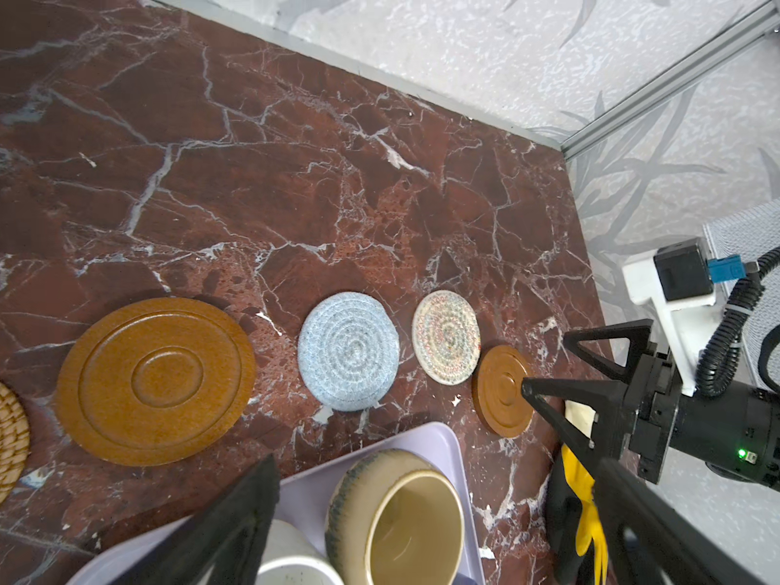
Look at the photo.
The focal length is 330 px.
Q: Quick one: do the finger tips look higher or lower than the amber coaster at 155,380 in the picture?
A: lower
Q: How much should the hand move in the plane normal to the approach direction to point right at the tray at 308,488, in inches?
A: 4.2 to the left; 7.0 down
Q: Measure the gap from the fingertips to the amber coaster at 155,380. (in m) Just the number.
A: 0.244
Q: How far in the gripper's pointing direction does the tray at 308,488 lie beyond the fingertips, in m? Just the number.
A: 0.119
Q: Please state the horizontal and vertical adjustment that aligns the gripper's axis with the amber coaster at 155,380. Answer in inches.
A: 7.8 to the left; 2.8 down
